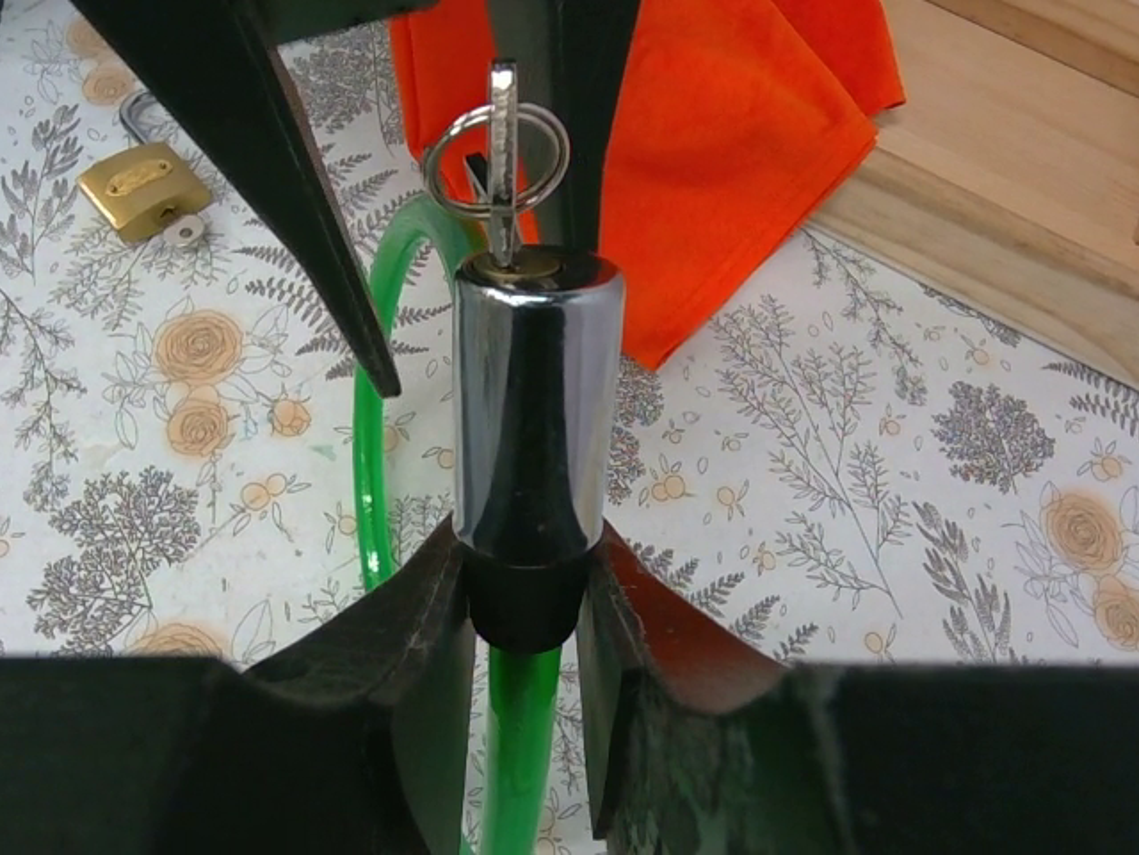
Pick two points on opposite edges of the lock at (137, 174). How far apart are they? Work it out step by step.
Real size ≈ 4.7 cm
Endpoints: (96, 206), (171, 149)
Size in pixels = √((171 - 96)² + (206 - 149)²) = 94 px
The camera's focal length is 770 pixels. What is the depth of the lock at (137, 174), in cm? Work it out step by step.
Depth = focal length · real size / size in pixels = 770 · 4.7 / 94 = 38.5 cm
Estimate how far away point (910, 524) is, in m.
0.357
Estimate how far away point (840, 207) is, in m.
0.403
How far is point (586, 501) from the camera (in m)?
0.106
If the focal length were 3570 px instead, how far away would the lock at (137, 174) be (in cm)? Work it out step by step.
Depth = focal length · real size / size in pixels = 3570 · 4.7 / 94 = 178.5 cm
